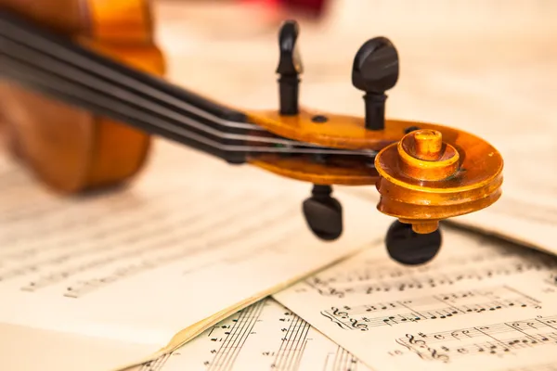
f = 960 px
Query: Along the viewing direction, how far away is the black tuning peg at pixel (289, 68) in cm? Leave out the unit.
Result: 40.1
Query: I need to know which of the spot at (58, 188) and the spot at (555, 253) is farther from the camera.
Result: spot at (58, 188)
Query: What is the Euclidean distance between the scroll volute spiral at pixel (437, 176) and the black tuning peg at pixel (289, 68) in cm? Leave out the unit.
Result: 9.1
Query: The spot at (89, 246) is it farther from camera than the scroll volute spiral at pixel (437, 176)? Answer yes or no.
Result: yes
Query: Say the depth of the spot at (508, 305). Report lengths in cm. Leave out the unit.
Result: 38.9
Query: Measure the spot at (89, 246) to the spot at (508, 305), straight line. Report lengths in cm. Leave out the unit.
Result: 20.5
